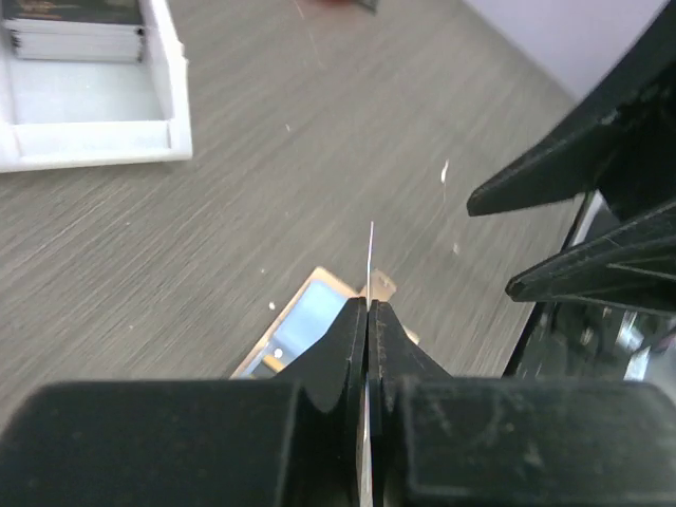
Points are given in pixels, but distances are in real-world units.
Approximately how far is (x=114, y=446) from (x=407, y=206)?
1.354 ft

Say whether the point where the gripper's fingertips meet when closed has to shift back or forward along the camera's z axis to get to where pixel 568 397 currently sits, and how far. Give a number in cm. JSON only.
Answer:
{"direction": "back", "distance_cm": 11.7}

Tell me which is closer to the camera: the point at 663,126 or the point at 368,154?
the point at 663,126

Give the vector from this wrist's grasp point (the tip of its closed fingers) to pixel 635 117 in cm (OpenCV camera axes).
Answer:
(11.4, -7.5, 2.9)

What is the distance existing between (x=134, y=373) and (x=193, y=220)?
0.392 ft

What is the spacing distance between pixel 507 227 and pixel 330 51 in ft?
0.87

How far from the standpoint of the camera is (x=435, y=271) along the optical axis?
0.41m

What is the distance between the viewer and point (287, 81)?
1.482 feet

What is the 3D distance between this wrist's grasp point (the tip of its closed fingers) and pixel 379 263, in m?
0.25

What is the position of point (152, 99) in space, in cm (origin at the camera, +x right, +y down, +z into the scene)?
(-15.3, -12.8, 39.1)

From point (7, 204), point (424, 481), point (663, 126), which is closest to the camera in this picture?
point (424, 481)

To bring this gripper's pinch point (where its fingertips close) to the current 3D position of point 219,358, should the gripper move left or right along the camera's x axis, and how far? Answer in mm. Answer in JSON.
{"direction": "left", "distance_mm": 90}

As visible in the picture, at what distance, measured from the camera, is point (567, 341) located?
420 mm

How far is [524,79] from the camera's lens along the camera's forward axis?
58.7cm

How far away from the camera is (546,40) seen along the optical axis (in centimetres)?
61.6

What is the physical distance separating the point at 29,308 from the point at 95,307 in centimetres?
3.7

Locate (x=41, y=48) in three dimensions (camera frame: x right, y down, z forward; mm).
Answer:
(-224, -156, 363)

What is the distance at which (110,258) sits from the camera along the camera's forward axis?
1.081 feet

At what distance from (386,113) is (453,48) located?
0.17 meters

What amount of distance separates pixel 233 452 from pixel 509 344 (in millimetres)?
412

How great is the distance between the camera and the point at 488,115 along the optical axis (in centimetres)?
53.2

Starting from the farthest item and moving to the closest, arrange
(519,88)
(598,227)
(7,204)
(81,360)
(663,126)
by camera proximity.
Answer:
(519,88)
(598,227)
(7,204)
(81,360)
(663,126)

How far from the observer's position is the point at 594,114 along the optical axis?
0.584 feet

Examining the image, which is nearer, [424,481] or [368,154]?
[424,481]

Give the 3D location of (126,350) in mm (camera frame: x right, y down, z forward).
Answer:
(-138, 63, 308)

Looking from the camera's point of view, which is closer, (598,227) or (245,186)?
(245,186)

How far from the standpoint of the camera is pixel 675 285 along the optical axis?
17.5 cm
